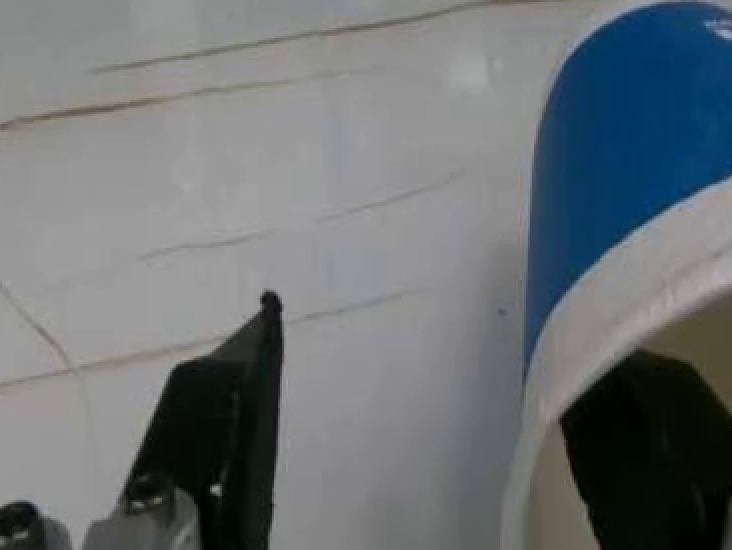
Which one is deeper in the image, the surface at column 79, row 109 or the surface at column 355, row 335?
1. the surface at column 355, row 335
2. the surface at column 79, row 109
2.
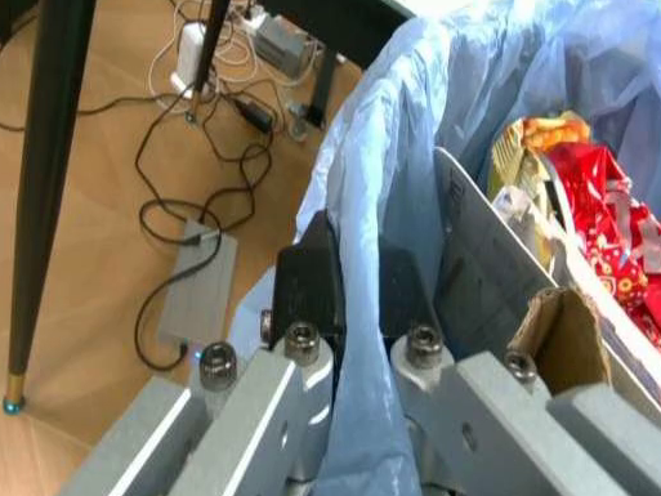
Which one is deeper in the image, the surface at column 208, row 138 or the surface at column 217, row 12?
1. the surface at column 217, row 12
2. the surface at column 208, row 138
2.
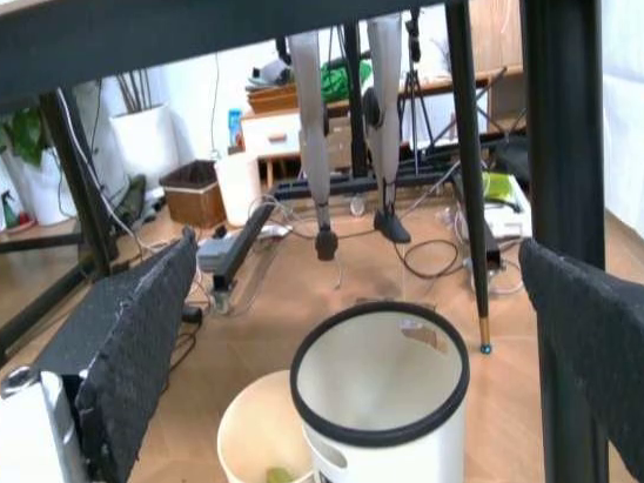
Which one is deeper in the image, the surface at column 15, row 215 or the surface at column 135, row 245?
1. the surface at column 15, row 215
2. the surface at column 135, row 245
1.
